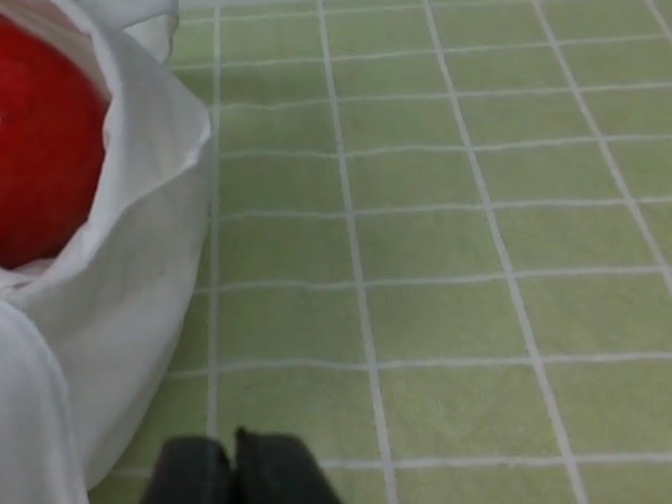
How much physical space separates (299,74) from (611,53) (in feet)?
0.448

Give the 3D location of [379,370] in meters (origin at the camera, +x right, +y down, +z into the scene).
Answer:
(0.013, 0.037, 0.387)

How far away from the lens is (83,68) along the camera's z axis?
0.390 m

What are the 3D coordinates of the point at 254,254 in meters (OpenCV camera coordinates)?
(-0.028, 0.001, 0.433)

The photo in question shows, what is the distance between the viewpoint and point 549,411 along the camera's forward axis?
1.229ft

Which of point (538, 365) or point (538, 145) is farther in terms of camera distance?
point (538, 145)

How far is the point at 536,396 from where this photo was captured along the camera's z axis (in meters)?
0.379

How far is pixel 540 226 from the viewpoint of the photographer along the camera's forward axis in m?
0.451

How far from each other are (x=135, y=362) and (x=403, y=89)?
24.6 cm

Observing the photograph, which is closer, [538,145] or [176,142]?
[176,142]

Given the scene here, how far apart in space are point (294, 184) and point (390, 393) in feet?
0.395

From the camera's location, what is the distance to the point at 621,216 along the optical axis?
45.6cm

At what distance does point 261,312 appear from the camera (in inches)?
16.02

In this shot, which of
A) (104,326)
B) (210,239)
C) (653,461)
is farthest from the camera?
(210,239)

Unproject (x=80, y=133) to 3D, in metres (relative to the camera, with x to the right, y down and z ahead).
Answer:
(-0.081, -0.038, 0.383)

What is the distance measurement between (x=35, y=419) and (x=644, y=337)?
207mm

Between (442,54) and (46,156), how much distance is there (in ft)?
0.777

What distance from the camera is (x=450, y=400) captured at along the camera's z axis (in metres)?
0.376

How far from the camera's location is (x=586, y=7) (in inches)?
23.43

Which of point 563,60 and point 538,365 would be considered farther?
point 563,60

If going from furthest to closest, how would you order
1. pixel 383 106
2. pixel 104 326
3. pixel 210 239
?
pixel 383 106
pixel 210 239
pixel 104 326

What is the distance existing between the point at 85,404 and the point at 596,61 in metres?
0.325

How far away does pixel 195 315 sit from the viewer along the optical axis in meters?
0.407
